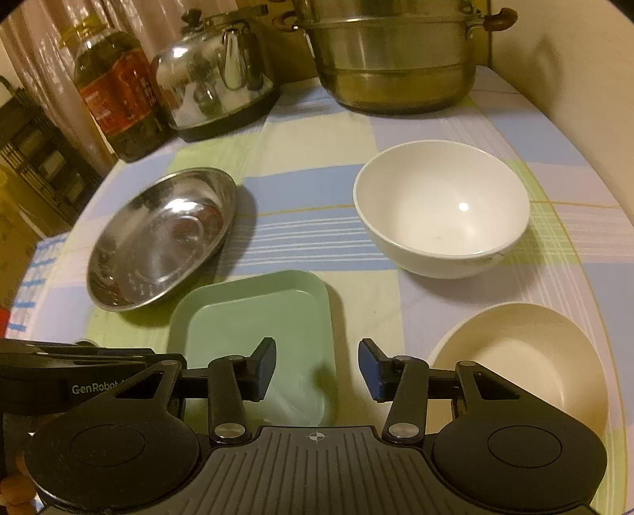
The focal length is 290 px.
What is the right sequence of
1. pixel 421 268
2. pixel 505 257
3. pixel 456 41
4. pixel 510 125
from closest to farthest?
pixel 421 268 → pixel 505 257 → pixel 456 41 → pixel 510 125

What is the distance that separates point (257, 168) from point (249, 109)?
0.168m

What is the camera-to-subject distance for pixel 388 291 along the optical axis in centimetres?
22.0

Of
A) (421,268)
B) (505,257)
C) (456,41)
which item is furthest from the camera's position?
(456,41)

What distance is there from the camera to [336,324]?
215mm

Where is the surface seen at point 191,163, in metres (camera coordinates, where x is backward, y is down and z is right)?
(-0.432, -0.180, -0.203)

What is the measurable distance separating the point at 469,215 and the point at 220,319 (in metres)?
0.221

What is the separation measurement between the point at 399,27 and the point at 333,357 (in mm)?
361

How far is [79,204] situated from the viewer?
5.449ft

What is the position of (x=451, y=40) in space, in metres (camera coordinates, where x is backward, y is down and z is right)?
(-0.254, -0.293, 0.171)

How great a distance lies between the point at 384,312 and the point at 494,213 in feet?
0.368

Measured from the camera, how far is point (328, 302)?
215 millimetres

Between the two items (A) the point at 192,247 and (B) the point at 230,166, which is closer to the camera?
(A) the point at 192,247

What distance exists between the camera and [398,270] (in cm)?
22.8

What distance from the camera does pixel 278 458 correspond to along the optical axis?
4.8 centimetres

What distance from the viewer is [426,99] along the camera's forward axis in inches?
12.78

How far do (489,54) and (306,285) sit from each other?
25.59 inches

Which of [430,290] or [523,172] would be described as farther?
[523,172]

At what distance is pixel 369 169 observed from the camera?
212mm

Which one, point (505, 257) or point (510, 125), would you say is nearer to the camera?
point (505, 257)

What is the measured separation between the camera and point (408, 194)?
225 millimetres

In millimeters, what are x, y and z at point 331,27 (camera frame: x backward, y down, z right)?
(-278, -311, 21)

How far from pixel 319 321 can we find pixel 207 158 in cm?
34.9
